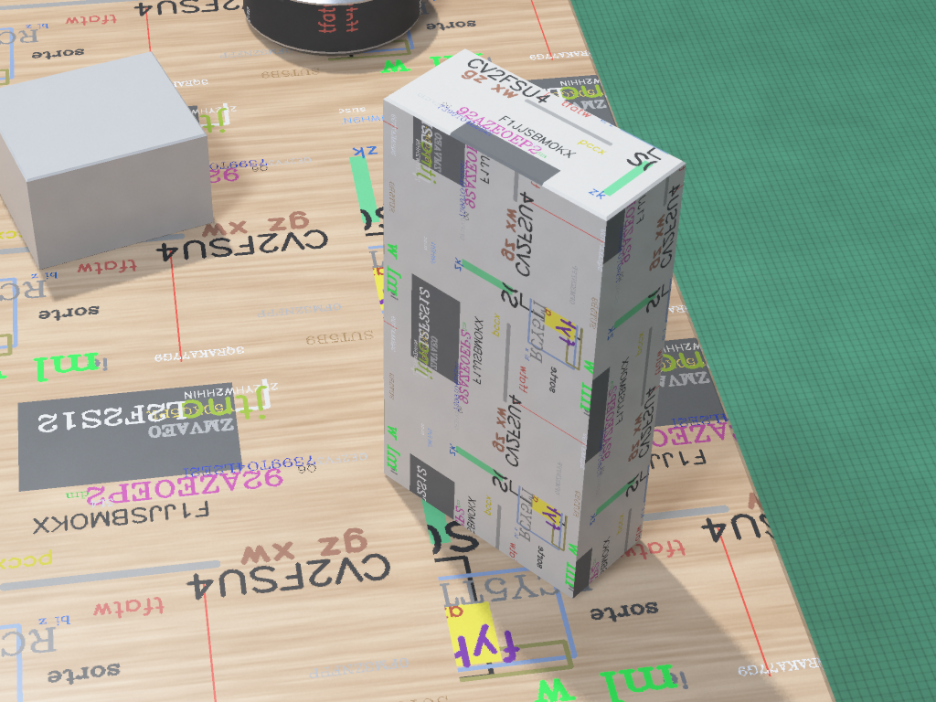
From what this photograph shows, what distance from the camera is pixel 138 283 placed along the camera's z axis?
0.830 meters

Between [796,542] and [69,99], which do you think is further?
[796,542]

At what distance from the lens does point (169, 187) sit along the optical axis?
32.97 inches

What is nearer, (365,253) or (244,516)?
(244,516)

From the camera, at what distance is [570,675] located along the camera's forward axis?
687 millimetres

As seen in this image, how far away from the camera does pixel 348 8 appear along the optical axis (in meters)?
0.933

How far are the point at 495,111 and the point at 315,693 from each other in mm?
200

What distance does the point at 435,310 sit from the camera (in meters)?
0.680

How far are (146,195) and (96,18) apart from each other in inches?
6.78

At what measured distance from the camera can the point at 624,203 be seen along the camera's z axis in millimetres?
604

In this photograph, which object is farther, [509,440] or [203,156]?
[203,156]

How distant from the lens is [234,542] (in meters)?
0.727

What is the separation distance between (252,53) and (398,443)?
287mm

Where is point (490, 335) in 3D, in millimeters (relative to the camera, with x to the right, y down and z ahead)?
(7, -5, 666)

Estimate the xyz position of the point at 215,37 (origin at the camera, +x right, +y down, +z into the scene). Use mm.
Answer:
(-118, -146, 962)

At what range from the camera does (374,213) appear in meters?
0.868

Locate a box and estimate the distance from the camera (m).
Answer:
(524, 313), 0.648 m

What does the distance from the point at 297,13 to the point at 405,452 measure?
28.1 cm
